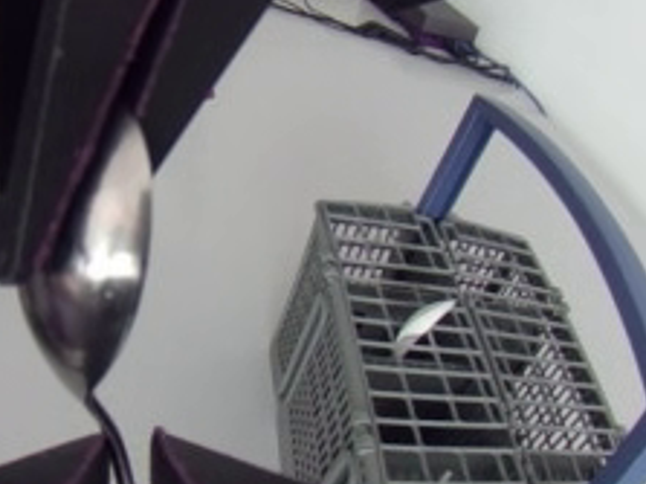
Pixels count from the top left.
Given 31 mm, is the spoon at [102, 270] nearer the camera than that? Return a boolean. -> False
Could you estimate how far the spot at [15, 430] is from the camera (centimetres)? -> 32.8
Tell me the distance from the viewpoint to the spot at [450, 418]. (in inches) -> 11.2
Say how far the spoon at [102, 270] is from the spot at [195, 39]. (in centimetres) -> 3.1
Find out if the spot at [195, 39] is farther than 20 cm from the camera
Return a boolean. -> False
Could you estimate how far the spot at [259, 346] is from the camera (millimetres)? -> 440
